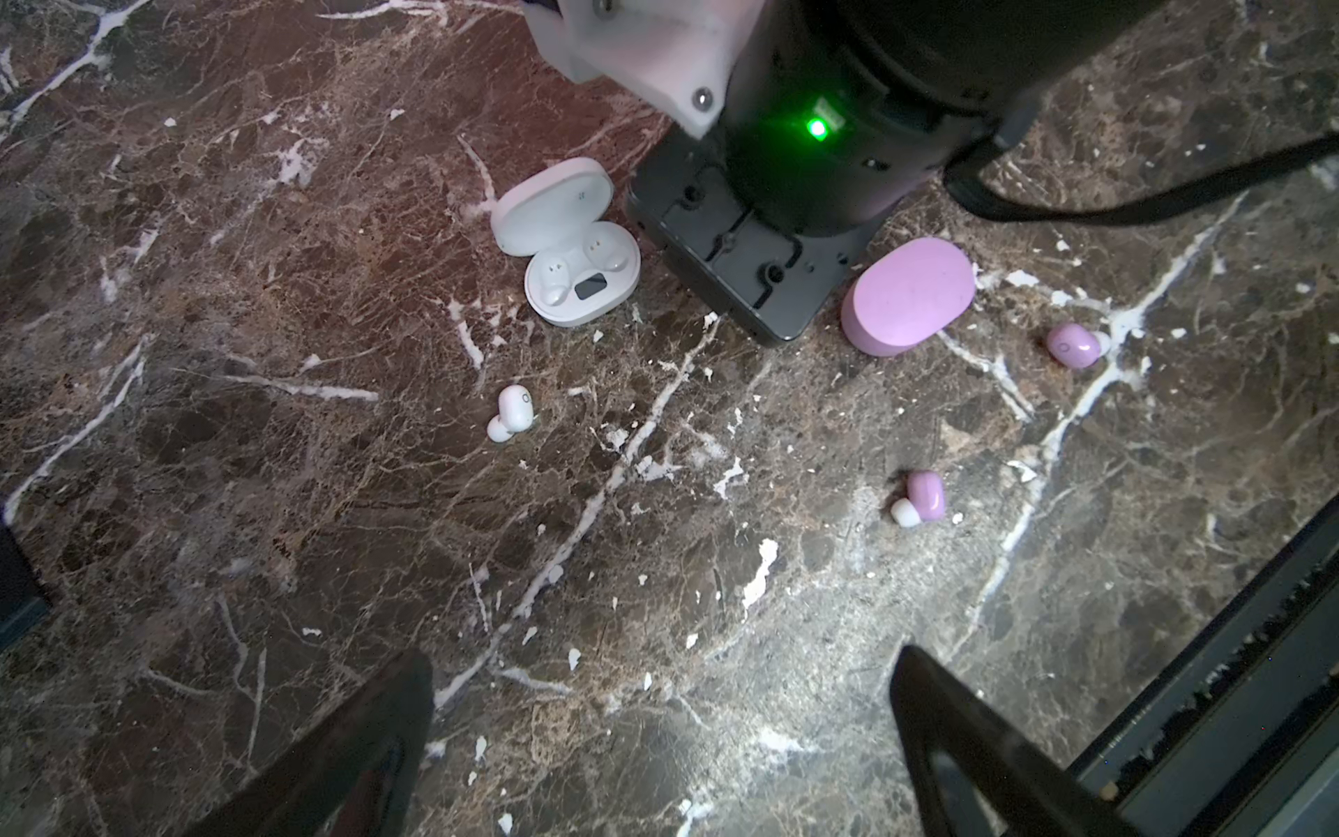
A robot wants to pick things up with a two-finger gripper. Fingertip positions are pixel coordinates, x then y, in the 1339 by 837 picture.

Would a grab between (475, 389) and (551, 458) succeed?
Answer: Yes

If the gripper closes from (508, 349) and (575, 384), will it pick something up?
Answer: No

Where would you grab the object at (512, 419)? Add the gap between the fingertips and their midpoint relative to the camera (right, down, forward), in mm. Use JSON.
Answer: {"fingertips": [[483, 402], [553, 434]], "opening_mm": 39, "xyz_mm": [-69, 7, 236]}

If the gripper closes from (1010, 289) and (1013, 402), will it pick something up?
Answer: No

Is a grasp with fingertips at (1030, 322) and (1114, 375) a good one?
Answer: Yes

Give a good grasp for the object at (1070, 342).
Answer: [[1075, 309], [1078, 393]]

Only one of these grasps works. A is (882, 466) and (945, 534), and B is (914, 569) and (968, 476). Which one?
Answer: A

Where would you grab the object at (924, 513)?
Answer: [[876, 478], [954, 525]]

